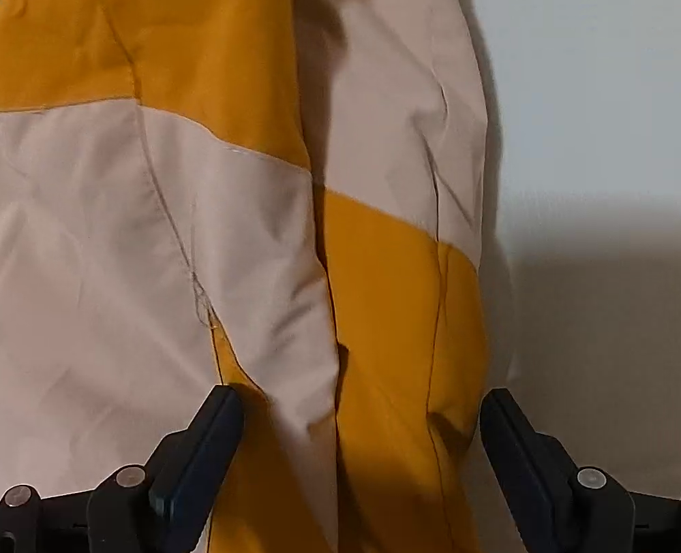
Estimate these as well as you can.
Q1. How far from the camera would you say point (341, 270) is?
A1. 11.5 cm

Q2. Compute the depth of point (536, 249) in camera coordinates.
A2. 13.0 cm

Q3. Along the viewing direction, how far away is point (407, 343)?
A3. 10.7 cm

Q4. Estimate the distance between the camera and point (373, 517).
A4. 10.5 cm

